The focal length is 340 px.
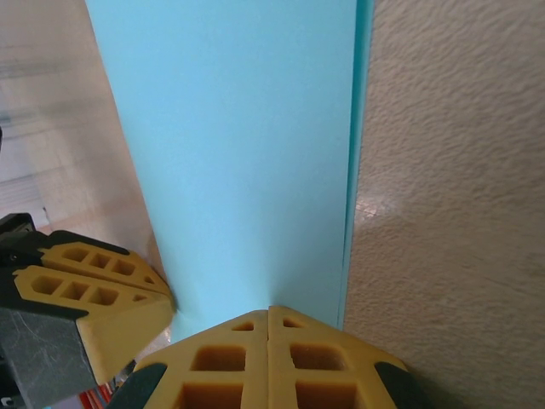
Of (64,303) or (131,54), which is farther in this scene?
(64,303)

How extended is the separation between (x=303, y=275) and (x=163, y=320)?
0.106m

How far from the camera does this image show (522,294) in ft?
0.140

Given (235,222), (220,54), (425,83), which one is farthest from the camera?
(235,222)

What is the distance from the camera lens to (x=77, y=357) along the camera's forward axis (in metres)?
0.134

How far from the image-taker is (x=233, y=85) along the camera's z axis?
70 mm

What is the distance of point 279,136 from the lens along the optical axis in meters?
0.065

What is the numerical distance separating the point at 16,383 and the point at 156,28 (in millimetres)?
152

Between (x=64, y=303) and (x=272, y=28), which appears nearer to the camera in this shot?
(x=272, y=28)

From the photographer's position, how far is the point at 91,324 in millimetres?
129

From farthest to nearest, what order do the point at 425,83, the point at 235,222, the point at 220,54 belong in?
the point at 235,222, the point at 220,54, the point at 425,83

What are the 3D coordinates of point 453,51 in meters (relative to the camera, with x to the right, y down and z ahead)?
(0.021, -0.018, 0.039)

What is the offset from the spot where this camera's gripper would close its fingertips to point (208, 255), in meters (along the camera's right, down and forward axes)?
(-0.022, -0.016, 0.019)

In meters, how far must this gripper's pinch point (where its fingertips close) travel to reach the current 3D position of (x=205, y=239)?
0.035

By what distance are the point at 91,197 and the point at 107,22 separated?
15.7 cm

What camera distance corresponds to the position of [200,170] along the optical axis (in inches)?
3.77

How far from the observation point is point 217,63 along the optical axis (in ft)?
0.236

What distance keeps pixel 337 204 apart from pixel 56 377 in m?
0.146

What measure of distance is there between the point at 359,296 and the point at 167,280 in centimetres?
12.2

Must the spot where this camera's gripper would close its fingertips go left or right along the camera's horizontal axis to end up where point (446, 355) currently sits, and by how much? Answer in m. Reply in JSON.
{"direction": "right", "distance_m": 0.028}

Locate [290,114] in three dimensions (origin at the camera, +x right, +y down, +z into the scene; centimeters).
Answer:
(0.4, -1.6, 6.1)

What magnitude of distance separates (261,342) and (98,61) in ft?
0.399

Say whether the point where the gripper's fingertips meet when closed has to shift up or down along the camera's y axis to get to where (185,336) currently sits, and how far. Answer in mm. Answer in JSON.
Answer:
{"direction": "down", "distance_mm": 38}

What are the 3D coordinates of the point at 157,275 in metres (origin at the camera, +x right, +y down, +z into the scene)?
(-0.057, 0.037, 0.169)

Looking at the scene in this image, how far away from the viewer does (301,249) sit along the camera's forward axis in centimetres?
7.3

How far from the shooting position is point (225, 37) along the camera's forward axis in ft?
0.221

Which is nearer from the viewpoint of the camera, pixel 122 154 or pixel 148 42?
pixel 148 42
